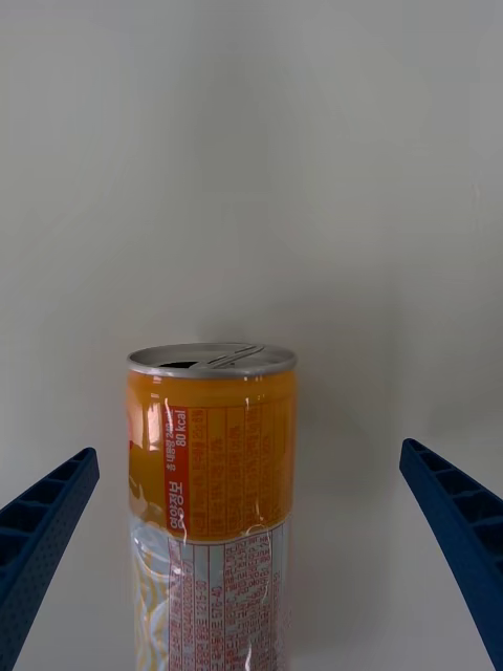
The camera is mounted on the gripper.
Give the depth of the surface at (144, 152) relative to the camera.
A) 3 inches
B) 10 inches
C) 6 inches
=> C)
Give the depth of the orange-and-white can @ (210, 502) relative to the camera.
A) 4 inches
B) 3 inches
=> A)
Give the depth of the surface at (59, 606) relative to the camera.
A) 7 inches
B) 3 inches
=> A)
